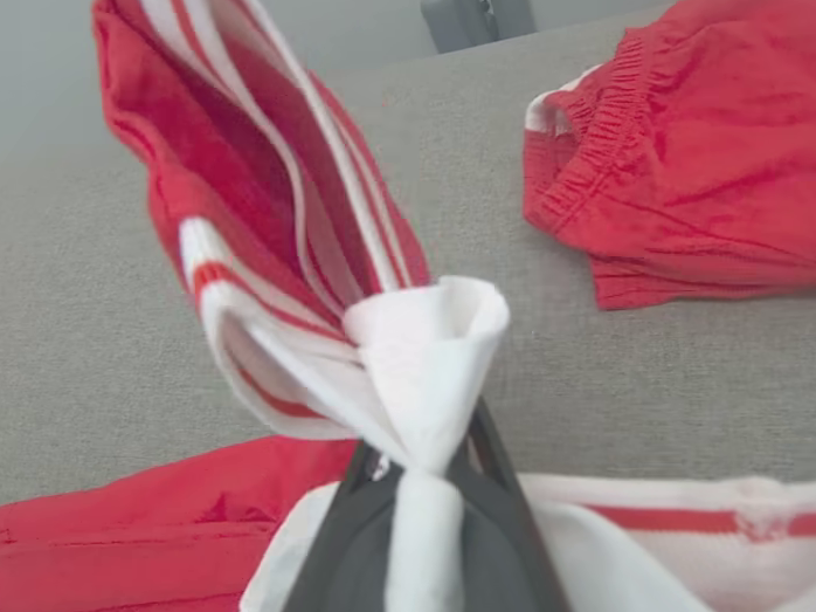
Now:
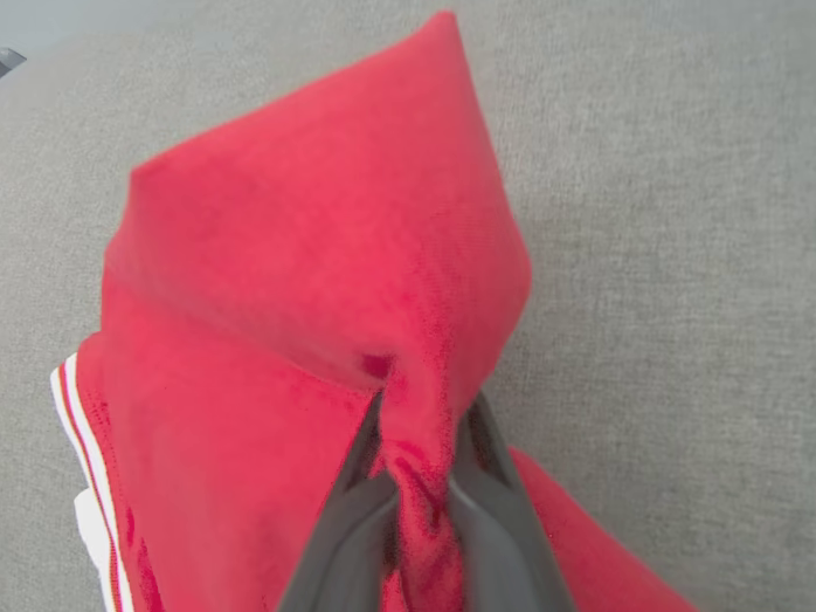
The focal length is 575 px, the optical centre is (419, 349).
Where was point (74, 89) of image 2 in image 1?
[2, 217]
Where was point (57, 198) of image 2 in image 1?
out of view
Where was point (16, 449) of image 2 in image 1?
out of view
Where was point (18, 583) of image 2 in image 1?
out of view
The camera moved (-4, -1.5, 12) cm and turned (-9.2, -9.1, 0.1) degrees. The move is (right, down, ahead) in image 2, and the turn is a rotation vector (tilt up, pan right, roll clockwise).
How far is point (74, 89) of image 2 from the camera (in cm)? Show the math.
Same point in image 1: (2, 217)
Lens distortion: small
Without the rotation = (2, 217) rotated by (9.2, 9.1, -0.1) degrees = (112, 134)
Shift in y = 134 − 89 = 45 px
Pixels from centre = 134 − 349 = -215 px
Depth = (focal length × move down − pixels from centre × move ahead) / shift = (575 × (-1.5) − (-215) × 12) / 45 = (-862.5 − (-2580)) / 45 = 1717.5 / 45 = 38.2 cm
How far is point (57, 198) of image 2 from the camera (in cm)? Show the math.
Same point in image 1: out of view, so can't triangulate
Depth ≈ 34.2 cm
